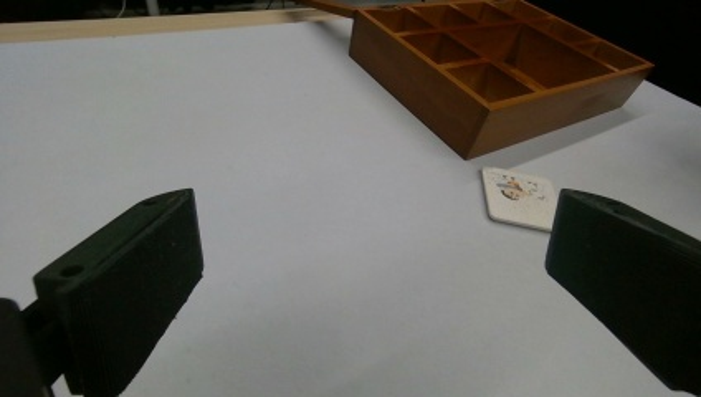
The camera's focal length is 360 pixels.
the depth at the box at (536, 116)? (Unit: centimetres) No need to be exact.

31

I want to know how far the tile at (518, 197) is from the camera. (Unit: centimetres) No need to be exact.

27

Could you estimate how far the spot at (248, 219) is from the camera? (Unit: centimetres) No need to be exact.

22

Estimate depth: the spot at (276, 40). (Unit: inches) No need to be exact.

16

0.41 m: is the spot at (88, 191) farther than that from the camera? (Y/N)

N.

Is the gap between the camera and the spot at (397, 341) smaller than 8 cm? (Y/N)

N.

